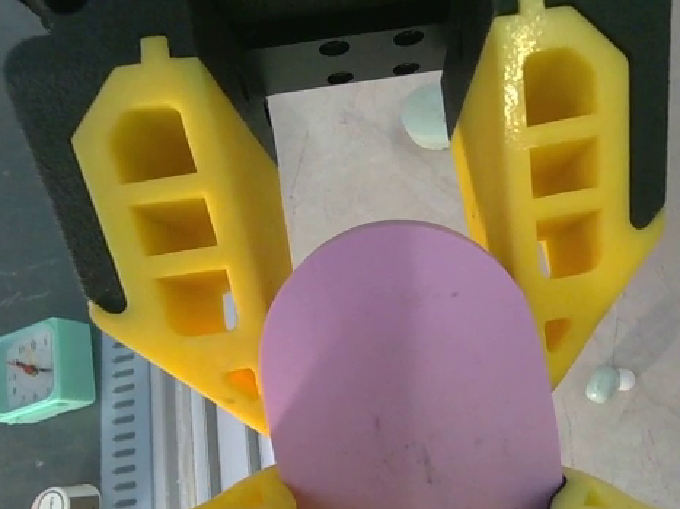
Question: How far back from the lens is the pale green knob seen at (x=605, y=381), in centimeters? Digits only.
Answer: 31.2

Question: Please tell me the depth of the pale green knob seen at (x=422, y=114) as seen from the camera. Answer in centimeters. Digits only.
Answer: 37.1

